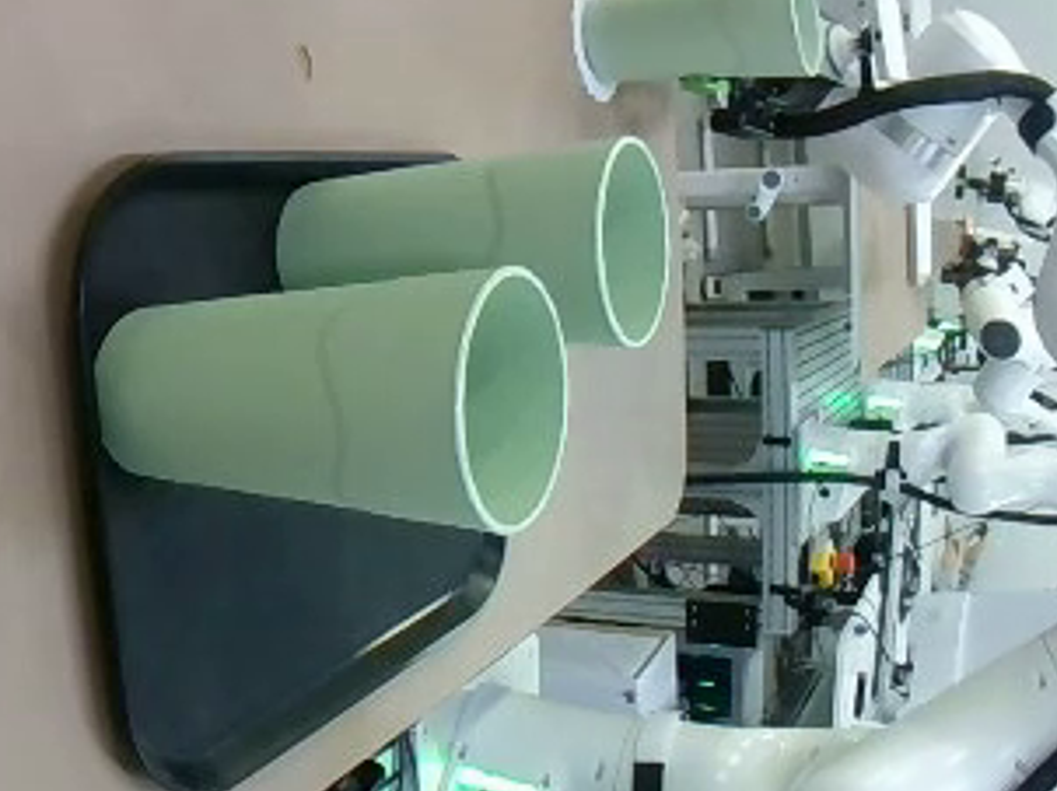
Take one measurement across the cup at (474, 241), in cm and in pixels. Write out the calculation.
True span ≈ 17.1 cm
Edges: (278, 241), (670, 241)
Span in pixels = 670 - 278 = 392 px
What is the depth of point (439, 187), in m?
0.51
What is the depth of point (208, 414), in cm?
43.0
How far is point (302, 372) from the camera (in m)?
0.41
